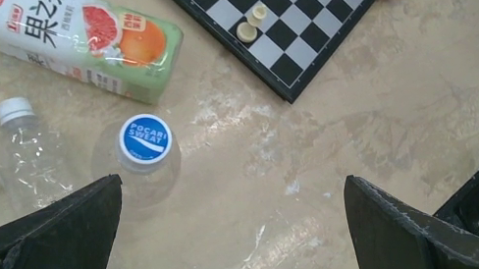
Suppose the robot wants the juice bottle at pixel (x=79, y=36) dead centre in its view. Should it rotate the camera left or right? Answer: left
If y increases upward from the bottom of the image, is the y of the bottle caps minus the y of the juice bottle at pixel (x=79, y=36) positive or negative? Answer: negative
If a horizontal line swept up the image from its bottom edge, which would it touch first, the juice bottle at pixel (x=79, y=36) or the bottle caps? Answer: the bottle caps
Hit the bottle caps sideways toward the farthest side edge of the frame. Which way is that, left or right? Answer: right
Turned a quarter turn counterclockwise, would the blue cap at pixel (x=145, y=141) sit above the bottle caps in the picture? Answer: yes
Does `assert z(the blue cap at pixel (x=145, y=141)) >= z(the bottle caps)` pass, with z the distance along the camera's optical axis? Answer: no
